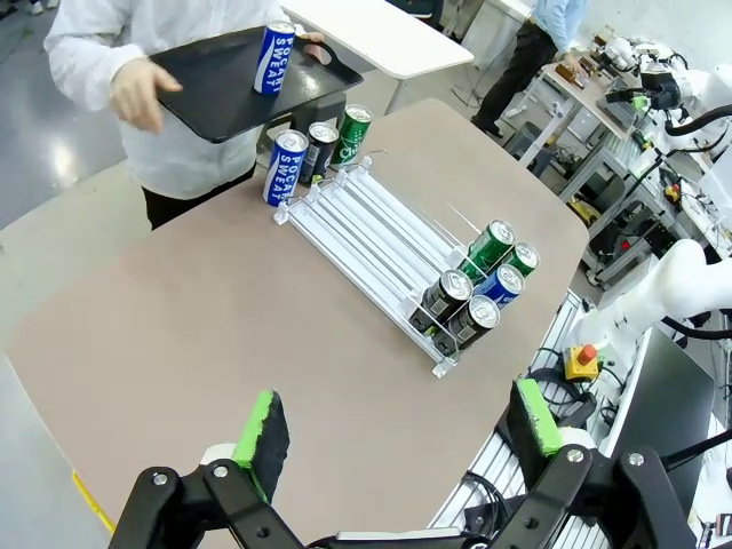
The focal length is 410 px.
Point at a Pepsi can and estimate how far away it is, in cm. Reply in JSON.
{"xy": [501, 286], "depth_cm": 59.2}
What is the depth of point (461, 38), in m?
3.433
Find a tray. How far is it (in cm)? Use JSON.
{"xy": [217, 103], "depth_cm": 54.2}
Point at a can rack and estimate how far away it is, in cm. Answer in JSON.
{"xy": [390, 251], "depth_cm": 73.0}
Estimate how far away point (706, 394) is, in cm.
99.9
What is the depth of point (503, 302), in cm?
60.7
